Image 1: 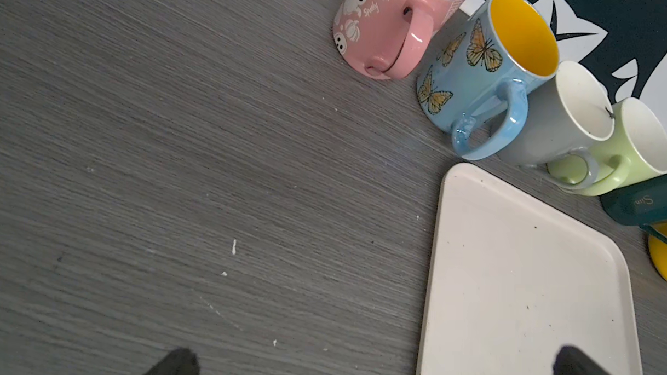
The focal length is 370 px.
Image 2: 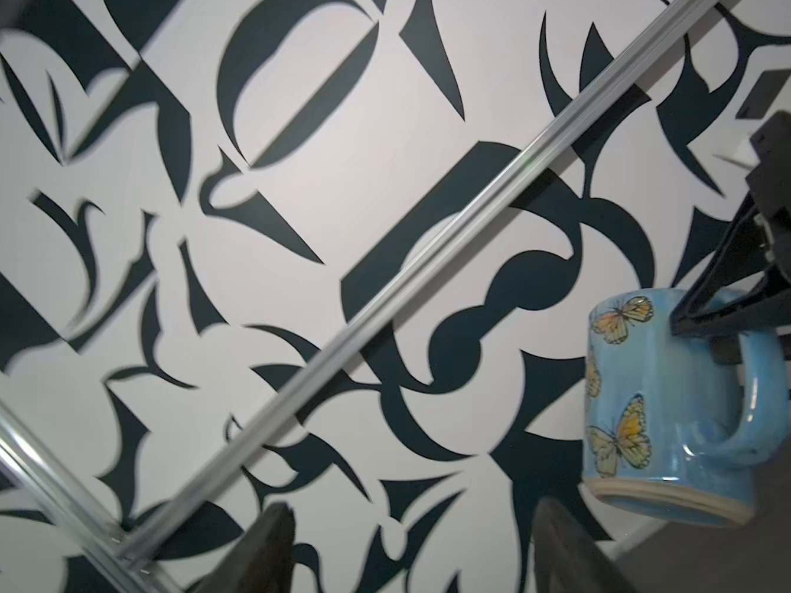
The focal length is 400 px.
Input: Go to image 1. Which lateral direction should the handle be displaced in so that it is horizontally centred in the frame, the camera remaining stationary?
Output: Left
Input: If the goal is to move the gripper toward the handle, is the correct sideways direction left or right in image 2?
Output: Right
